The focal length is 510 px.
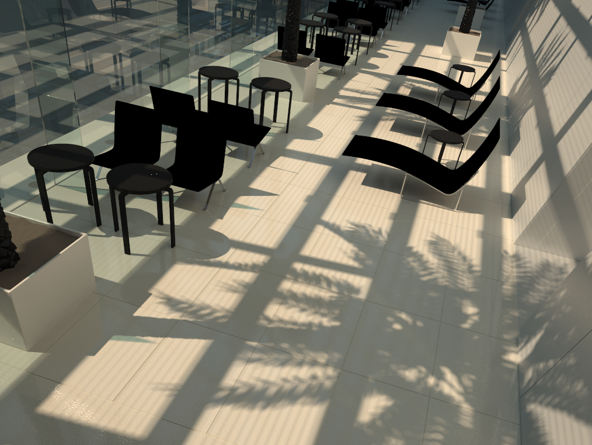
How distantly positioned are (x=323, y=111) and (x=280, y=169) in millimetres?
3089

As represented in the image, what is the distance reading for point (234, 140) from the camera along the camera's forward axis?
8060 millimetres

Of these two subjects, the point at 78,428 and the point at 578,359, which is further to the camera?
the point at 578,359

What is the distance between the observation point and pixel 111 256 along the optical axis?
5.63 meters

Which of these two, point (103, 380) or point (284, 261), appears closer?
point (103, 380)

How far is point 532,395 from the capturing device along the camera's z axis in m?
4.28

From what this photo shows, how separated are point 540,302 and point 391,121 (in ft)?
19.0

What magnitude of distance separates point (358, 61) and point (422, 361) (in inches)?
453

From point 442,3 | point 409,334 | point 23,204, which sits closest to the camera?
point 409,334

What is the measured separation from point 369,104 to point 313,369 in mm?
8146

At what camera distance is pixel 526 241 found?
6912 mm

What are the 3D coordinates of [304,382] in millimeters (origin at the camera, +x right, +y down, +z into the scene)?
(75, 1399, 4326)

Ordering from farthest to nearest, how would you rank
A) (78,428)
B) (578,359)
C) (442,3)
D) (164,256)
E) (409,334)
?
(442,3)
(164,256)
(409,334)
(578,359)
(78,428)

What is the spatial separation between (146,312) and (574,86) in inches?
279

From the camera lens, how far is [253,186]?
297 inches

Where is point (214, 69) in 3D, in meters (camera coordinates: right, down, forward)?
(-1.42, -2.61, 9.51)

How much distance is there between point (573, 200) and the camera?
256 inches

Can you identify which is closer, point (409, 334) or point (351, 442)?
point (351, 442)

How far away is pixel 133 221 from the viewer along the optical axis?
632 centimetres

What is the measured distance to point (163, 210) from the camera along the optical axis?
6642 mm

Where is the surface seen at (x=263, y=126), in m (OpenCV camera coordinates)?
(-0.53, -1.51, 8.63)

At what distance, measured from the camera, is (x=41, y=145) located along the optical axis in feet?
21.3

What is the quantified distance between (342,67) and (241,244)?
802 centimetres
